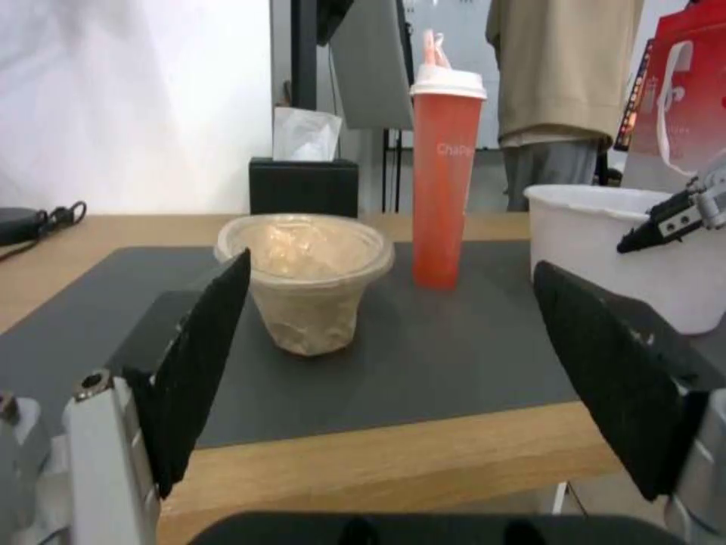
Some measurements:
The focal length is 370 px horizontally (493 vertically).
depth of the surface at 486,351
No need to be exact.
33 centimeters
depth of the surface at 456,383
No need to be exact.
29 centimeters
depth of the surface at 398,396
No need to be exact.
28 centimeters
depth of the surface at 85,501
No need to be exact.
6 centimeters
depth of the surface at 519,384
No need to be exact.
29 centimeters
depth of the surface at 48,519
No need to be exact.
7 centimeters
